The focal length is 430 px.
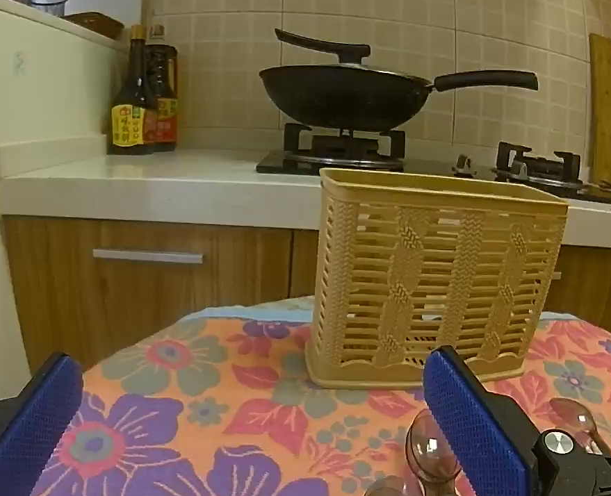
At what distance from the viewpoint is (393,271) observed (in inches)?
10.76

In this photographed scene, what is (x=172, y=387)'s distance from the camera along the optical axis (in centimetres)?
27.7

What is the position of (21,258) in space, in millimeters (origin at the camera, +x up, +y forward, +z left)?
(-18, 500, 393)

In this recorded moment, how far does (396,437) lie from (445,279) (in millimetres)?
108

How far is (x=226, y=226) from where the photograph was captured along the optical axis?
0.49 metres

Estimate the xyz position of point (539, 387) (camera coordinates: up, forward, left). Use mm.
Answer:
(-115, 302, -196)

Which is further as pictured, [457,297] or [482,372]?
[482,372]

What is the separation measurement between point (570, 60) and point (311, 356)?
1208 mm

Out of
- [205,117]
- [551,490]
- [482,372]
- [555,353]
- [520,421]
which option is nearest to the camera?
[551,490]

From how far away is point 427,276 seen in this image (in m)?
0.28

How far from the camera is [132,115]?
0.76m

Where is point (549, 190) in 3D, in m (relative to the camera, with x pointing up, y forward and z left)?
(0.090, 0.619, -0.406)

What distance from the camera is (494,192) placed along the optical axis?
33.7cm

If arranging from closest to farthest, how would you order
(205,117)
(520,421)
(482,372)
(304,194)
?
1. (520,421)
2. (482,372)
3. (304,194)
4. (205,117)

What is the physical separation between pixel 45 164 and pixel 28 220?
0.436 feet

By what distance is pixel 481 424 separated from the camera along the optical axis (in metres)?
0.08

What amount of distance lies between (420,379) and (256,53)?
0.92m

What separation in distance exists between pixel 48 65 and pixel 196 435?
625 millimetres

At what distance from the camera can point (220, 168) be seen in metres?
0.59

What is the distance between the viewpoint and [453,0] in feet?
3.12

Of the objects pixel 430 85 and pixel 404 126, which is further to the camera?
pixel 404 126

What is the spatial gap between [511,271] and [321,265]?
0.14m
